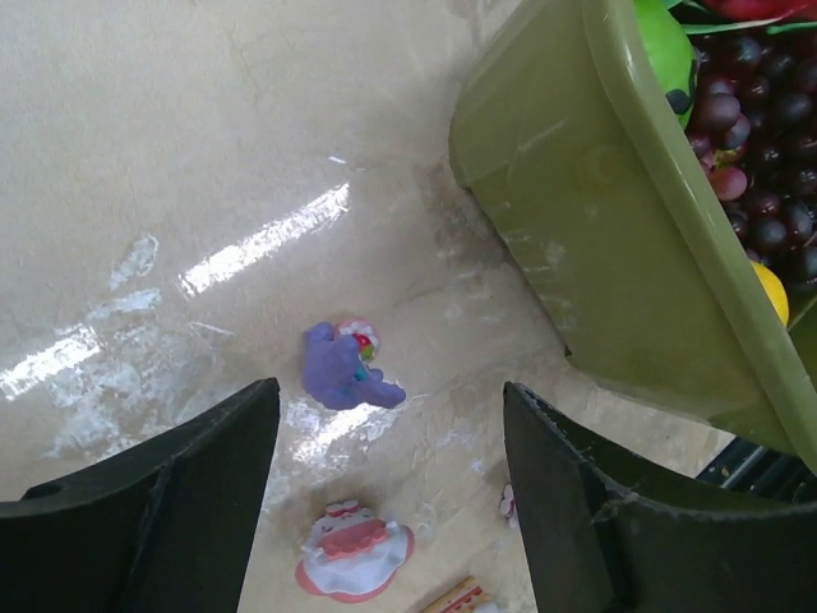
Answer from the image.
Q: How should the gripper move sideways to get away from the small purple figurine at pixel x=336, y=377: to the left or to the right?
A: Right
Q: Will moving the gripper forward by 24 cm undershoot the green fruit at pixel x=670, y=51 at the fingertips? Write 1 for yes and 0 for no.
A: 0
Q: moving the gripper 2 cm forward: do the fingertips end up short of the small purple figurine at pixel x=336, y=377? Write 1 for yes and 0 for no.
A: 1
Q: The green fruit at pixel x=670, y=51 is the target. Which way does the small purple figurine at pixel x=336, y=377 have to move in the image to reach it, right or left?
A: Right
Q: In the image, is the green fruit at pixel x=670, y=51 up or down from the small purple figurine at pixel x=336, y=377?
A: Up
